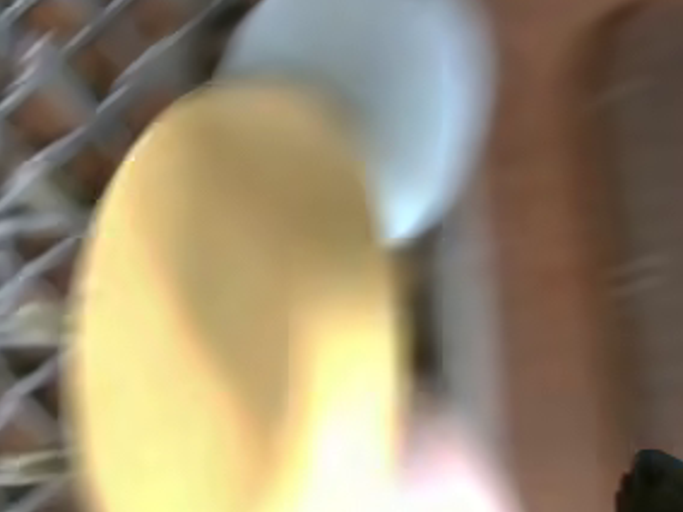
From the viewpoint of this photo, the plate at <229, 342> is 23.3 cm away.
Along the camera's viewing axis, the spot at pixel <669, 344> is 37.1 cm out.
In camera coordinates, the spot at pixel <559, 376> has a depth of 36.8 cm.
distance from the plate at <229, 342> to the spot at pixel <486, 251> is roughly 18.1 cm
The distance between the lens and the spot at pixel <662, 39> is 40.0 cm.
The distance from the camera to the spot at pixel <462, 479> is 25.6 cm.
